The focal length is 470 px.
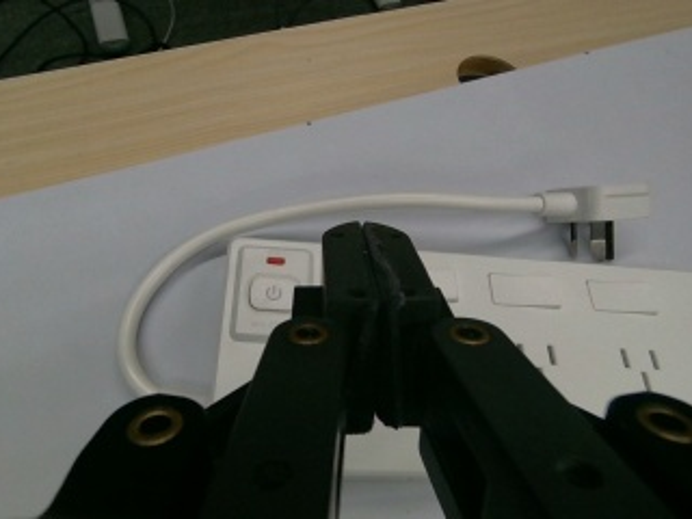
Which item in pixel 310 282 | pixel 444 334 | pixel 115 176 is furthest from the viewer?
pixel 115 176

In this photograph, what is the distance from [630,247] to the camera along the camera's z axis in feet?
0.801

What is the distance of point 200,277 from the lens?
0.663 ft

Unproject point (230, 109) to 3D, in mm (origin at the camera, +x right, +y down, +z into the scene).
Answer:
(-69, -90, 278)

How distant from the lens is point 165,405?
0.205 feet

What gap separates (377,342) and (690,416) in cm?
4.6

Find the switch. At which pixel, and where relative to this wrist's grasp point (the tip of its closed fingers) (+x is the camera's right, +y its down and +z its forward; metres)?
(271, 293), offset (-0.033, 0.005, 0.062)

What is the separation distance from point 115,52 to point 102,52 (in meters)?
0.043

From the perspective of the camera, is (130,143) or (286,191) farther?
(130,143)

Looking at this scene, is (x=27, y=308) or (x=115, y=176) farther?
(x=115, y=176)

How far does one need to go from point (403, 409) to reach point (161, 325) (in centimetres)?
13.6

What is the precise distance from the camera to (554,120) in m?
0.284

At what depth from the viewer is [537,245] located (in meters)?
0.240

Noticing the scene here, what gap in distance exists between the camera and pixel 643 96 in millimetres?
306

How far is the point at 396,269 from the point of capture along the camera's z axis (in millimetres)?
90

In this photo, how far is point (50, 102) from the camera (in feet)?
0.849

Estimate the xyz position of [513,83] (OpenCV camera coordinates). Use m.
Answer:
(0.103, -0.109, 0.293)

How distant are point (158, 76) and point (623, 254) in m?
0.279
